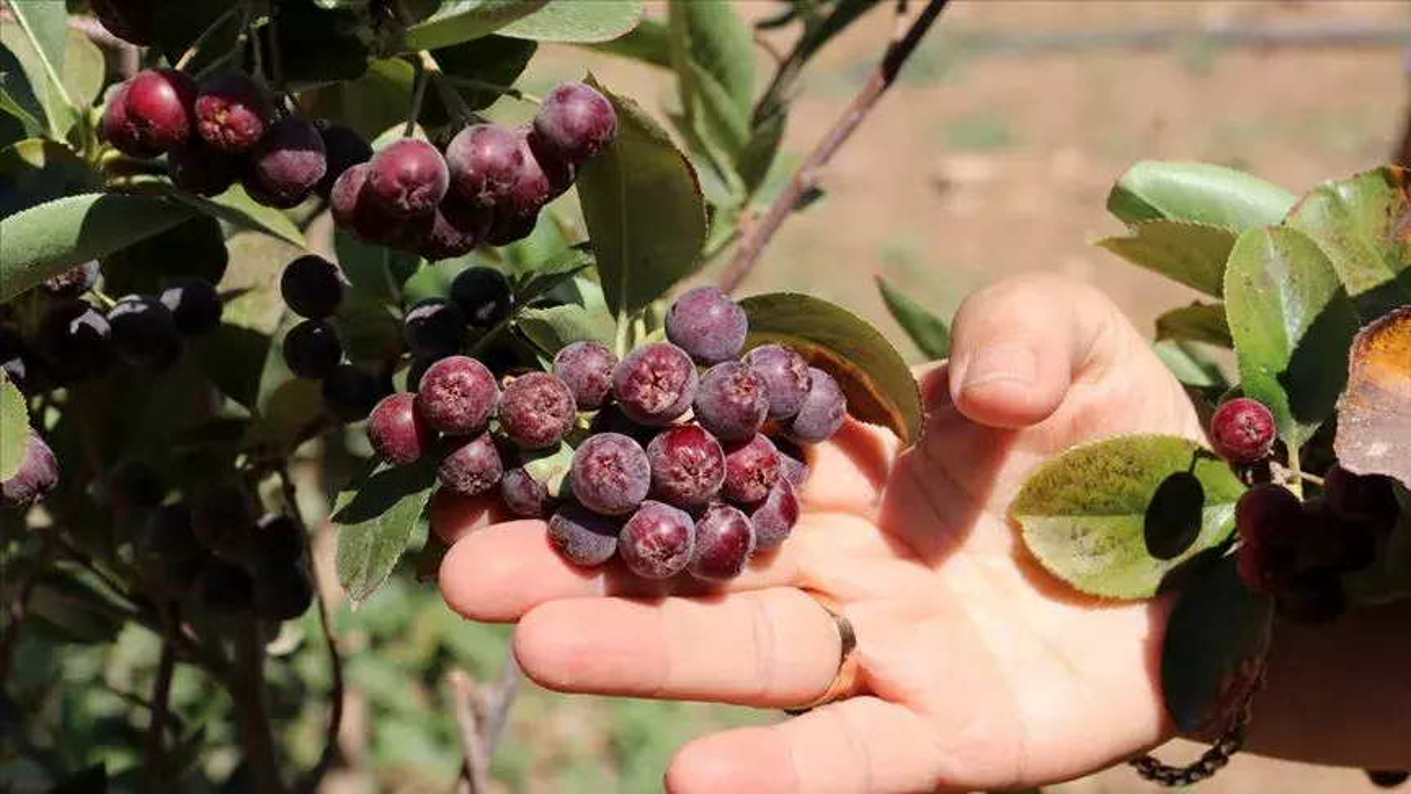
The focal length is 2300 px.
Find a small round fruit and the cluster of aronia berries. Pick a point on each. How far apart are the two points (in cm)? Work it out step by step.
Small round fruit: at (286, 164), depth ≈ 44.0 cm
Cluster of aronia berries: at (632, 441), depth ≈ 46.9 cm
Gap across the image ≈ 8.5 cm
Depth gap = 46.9 − 44.0 = 2.9 cm
Distance = √(gap across the image² + depth gap²) = √(8.5² + 2.9²) = 9.0 cm
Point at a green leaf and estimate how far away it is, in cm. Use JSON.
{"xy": [640, 209], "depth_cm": 47.2}
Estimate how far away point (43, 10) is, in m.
0.481
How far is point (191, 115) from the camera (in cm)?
43.6
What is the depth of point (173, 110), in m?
0.435
